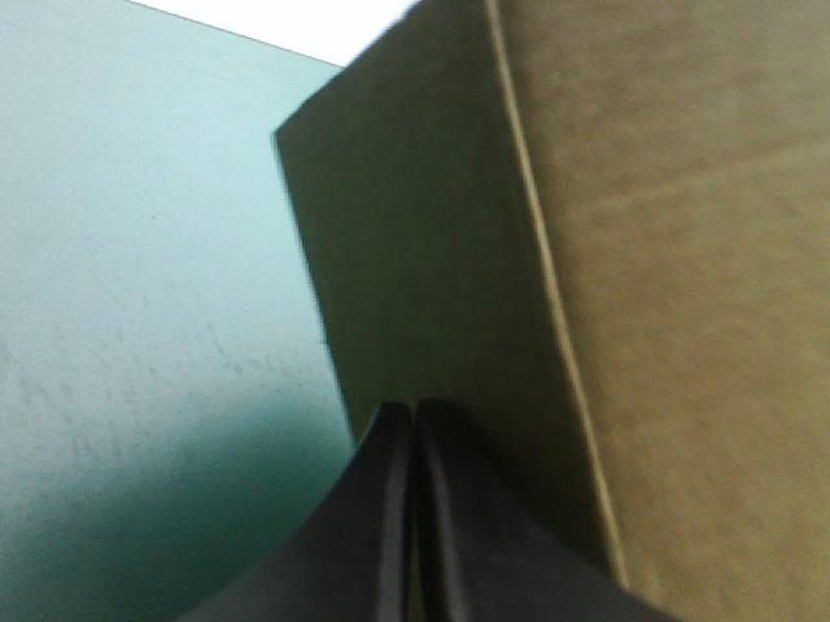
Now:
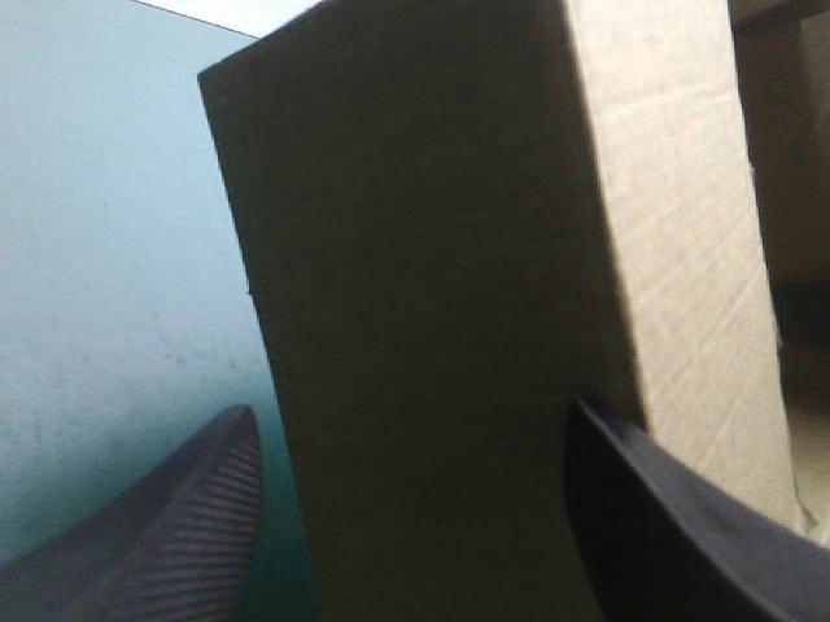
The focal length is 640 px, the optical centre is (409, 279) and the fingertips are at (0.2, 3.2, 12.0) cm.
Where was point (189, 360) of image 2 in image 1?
[247, 370]
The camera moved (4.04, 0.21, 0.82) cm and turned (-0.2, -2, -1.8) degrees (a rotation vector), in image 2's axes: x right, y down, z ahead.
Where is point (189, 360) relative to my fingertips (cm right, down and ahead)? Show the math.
Same point in image 1: (247, 370)
Lens distortion: small
With the camera's turn undone = (247, 370) rotated by (0.2, 2, 1.8) degrees = (268, 362)
Disparity in x = 268 - 189 = 79 px
Pixels from centre = 268 - 409 = -141 px
Depth = (focal length · move right - pixels from centre · move ahead) / disparity = (640 · 4.04 - (-141) · 0.82) / 79 = (2585.6 - (-115.62)) / 79 = 2701.22 / 79 = 34.2 cm
Right of the camera = (x - centre x) · depth / focal length = (189 - 409) · 34.2 / 640 = -11.8 cm
Down from the camera = (y - centre y) · depth / focal length = (360 - 279) · 34.2 / 640 = 4.3 cm
Offset = (right, down, depth) - fingertips = (-11.8, 4.3, 34.2) - (0.2, 3.2, 12.0) = (-12.0, 1.1, 22.2) cm
Between the fingers? no
